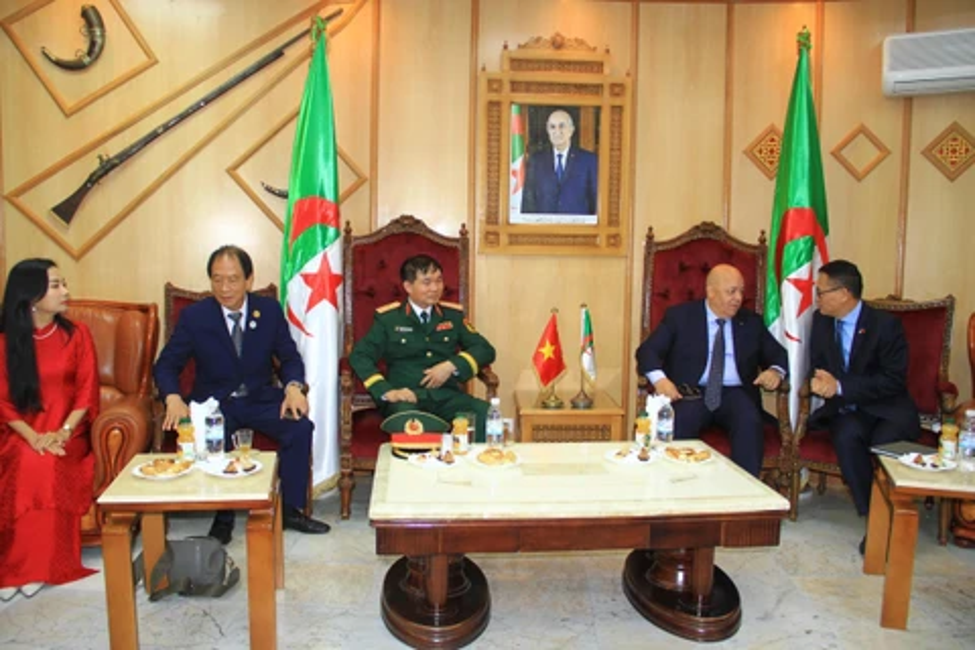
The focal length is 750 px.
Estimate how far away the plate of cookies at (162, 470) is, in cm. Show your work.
Endpoints: (132, 468), (193, 468)
True size ≈ 18.6 cm
Size in the image = 193 - 132 = 61 px
Depth = focal length · true size / size in the image = 750 · 18.6 / 61 = 228.7 cm
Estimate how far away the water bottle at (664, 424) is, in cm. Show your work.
Endpoints: (666, 400), (664, 442)
True size ≈ 15.7 cm
Size in the image = √((666 - 664)² + (442 - 400)²) = 42 px
Depth = focal length · true size / size in the image = 750 · 15.7 / 42 = 280.4 cm
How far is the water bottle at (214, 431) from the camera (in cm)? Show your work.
Endpoints: (214, 399), (215, 456)
True size ≈ 18.5 cm
Size in the image = √((215 - 214)² + (456 - 399)²) = 57 px
Depth = focal length · true size / size in the image = 750 · 18.5 / 57 = 243.4 cm
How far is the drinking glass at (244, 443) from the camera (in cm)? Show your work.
Endpoints: (244, 428), (244, 459)
True size ≈ 9.8 cm
Size in the image = 459 - 428 = 31 px
Depth = focal length · true size / size in the image = 750 · 9.8 / 31 = 237.1 cm
